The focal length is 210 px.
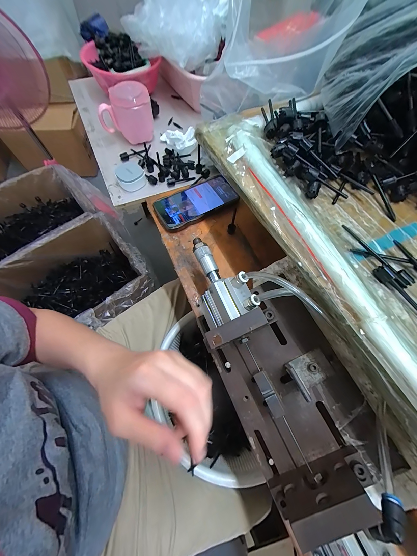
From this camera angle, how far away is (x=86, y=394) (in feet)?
1.107

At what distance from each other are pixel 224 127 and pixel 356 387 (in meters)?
0.392

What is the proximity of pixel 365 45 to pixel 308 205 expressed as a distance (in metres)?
0.187

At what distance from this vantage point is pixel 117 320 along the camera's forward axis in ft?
1.584

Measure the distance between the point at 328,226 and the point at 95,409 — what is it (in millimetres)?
422

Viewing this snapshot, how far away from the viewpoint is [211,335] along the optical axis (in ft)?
0.775

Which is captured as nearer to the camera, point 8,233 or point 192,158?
point 192,158

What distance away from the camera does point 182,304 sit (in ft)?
1.712

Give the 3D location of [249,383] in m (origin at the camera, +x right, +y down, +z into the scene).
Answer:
(0.055, 0.140, 0.277)

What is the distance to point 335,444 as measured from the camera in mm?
238

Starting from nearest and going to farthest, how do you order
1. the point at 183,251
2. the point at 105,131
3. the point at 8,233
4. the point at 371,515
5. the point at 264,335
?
the point at 371,515 < the point at 264,335 < the point at 183,251 < the point at 105,131 < the point at 8,233

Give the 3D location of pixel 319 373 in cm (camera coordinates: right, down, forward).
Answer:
(13.7, 11.8, 25.6)

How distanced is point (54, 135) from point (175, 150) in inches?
42.59

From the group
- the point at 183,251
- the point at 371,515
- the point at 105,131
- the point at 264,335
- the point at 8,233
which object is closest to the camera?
the point at 371,515

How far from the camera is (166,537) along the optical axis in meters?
0.334

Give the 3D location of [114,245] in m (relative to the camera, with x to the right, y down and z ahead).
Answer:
(-0.383, -0.132, 0.845)

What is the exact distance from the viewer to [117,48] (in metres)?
0.476

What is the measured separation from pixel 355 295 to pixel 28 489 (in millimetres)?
342

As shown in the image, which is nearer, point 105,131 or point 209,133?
point 209,133

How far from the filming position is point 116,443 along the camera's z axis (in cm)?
32.6

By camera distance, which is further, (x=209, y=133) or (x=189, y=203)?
(x=189, y=203)

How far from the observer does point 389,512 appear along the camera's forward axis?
0.558 feet

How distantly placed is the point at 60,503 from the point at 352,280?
342mm
